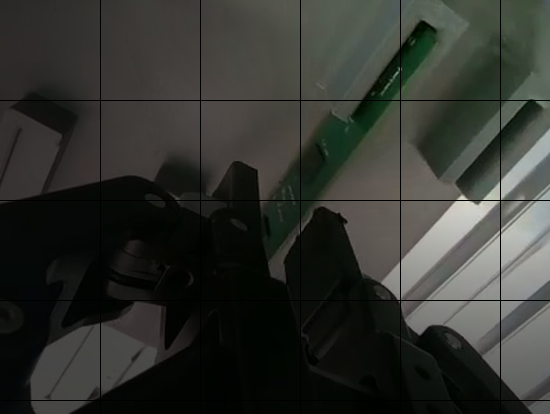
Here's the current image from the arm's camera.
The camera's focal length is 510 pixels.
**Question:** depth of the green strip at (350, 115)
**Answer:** 0.142 meters

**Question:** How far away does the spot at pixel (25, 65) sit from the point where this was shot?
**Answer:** 0.150 meters

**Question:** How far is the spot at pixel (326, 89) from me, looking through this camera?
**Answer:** 0.154 meters

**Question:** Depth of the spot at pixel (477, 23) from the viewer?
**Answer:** 0.147 meters

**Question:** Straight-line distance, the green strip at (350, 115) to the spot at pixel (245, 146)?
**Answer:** 0.037 meters

